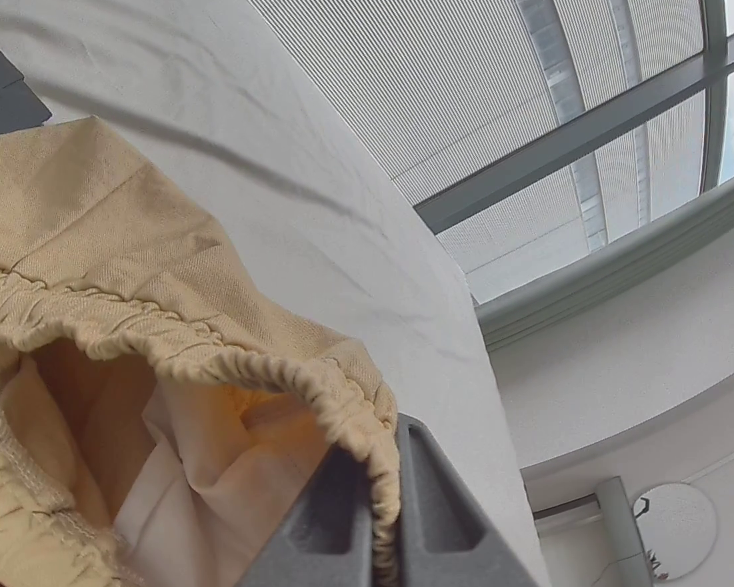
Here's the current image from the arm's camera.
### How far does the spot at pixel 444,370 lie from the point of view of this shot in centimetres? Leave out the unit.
84

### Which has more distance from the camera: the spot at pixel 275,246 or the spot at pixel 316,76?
spot at pixel 316,76

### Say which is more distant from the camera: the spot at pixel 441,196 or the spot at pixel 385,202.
spot at pixel 441,196

